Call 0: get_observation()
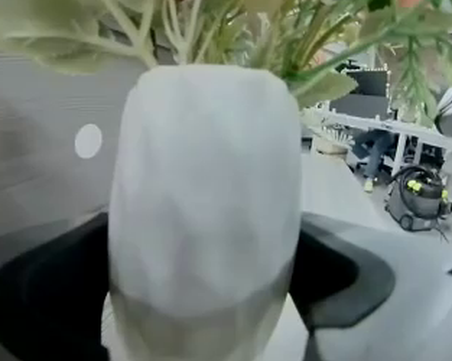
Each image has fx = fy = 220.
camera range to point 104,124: 29.6 cm
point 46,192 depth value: 23.7 cm
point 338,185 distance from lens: 57.6 cm
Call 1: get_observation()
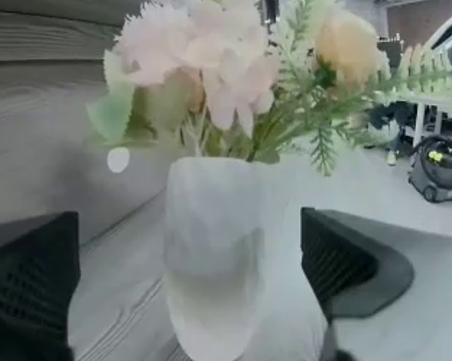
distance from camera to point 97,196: 32.7 cm
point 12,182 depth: 19.6 cm
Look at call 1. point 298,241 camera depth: 35.4 cm
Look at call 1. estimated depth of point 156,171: 45.5 cm
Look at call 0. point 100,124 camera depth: 28.8 cm
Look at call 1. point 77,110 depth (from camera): 25.2 cm
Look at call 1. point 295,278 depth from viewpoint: 29.2 cm
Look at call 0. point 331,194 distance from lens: 52.1 cm
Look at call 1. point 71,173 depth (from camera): 27.2 cm
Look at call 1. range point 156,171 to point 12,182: 28.2 cm
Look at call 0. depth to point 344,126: 285.7 cm
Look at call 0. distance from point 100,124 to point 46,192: 12.5 cm
